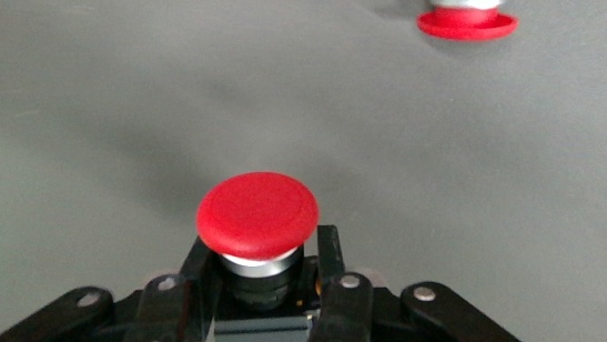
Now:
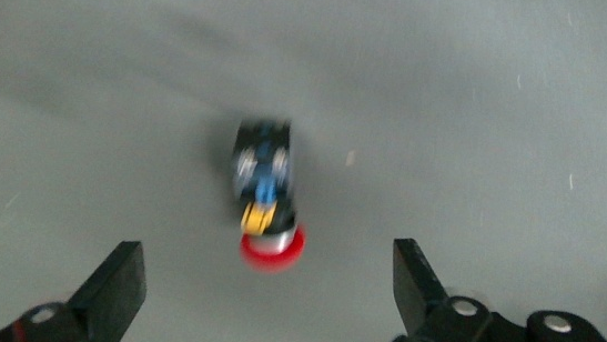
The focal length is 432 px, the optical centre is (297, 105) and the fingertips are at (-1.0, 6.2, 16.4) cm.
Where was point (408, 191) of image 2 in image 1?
out of view
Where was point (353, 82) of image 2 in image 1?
out of view
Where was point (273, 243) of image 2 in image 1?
[477, 6]
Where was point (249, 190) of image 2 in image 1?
out of view
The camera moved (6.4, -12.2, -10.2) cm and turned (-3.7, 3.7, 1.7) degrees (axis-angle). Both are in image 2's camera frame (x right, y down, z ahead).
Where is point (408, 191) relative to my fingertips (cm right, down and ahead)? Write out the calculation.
Same point in image 1: out of view, so can't triangulate
Estimated depth ≈ 26.7 cm
Right of the camera = (x - centre x) × depth / focal length = (408 - 297) × 26.7 / 432 = 6.9 cm
Down from the camera = (y - centre y) × depth / focal length = (191 - 105) × 26.7 / 432 = 5.3 cm
From the fingertips = (right, down, depth) - fingertips = (6.9, 5.3, 26.7) - (-1.0, 6.2, 16.4) = (7.9, -0.9, 10.3) cm
Between the fingers? no
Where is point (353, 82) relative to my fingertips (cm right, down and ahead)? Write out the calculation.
Same point in image 1: out of view, so can't triangulate
Estimated depth ≈ 23.4 cm
Right of the camera = (x - centre x) × depth / focal length = (353 - 297) × 23.4 / 432 = 3.0 cm
Down from the camera = (y - centre y) × depth / focal length = (82 - 105) × 23.4 / 432 = -1.2 cm
From the fingertips = (right, down, depth) - fingertips = (3.0, -1.2, 23.4) - (-1.0, 6.2, 16.4) = (4.0, -7.4, 7.0) cm
Between the fingers? no
